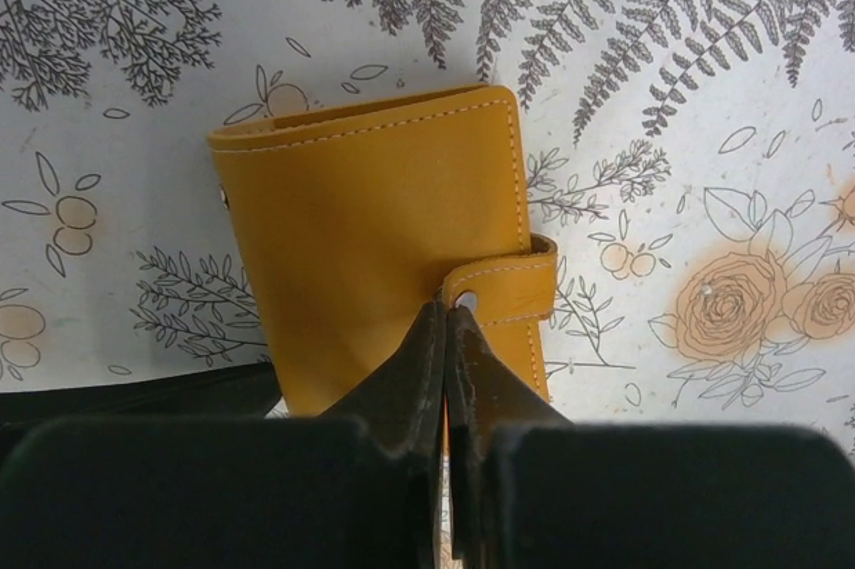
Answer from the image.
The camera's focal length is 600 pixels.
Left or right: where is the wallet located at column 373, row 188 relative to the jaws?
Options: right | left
left
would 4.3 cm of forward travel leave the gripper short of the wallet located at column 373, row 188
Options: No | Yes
No
